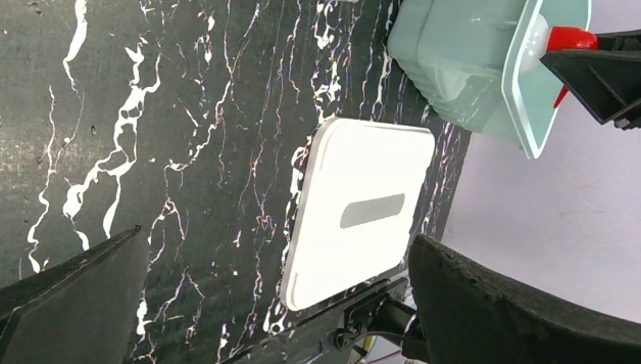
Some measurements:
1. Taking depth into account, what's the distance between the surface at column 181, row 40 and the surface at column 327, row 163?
20.5 cm
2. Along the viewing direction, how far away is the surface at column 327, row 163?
44.5 cm
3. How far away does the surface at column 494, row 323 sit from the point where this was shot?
8.3 cm
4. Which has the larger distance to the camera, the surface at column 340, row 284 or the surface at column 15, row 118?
the surface at column 340, row 284
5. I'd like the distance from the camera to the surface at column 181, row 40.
28.1 cm
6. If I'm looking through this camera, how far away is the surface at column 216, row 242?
36.7 cm
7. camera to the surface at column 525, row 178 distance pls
83.5 cm
